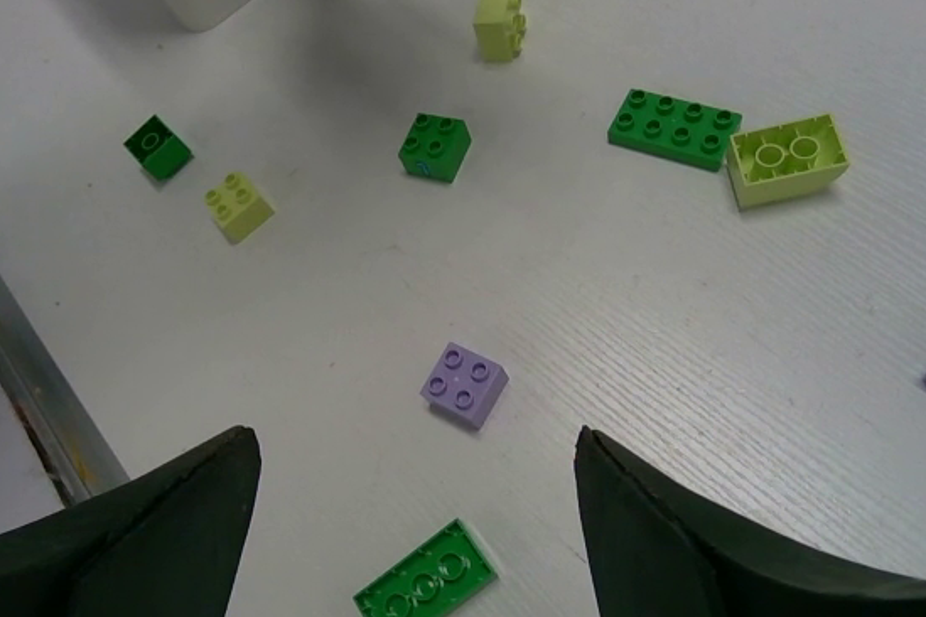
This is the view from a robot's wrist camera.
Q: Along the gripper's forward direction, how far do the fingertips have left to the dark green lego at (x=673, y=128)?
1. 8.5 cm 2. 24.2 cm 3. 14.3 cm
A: 2
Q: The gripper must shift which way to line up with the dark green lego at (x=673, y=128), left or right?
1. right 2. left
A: 1
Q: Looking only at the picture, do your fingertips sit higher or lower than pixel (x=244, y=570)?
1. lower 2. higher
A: 2
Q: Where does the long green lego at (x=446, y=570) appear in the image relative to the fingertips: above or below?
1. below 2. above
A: 1
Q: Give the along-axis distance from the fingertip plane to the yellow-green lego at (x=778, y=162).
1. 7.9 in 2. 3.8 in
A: 1
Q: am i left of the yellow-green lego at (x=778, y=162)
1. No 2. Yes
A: 2
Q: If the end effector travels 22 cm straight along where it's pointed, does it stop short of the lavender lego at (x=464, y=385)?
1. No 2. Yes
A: 1
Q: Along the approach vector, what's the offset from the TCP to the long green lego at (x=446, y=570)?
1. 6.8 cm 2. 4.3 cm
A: 2
